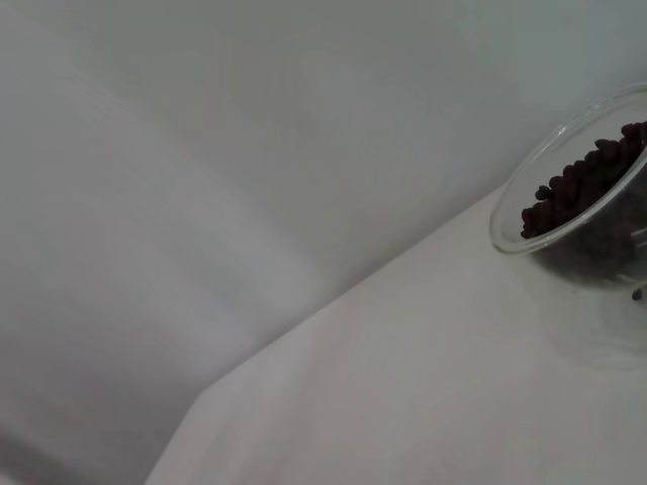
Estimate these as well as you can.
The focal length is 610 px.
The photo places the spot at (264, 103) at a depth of 21.1 inches.
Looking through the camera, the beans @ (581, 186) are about 9.6 inches away.
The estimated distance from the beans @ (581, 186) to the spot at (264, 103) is 13.7 inches.
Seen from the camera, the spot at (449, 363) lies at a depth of 13.7 inches.
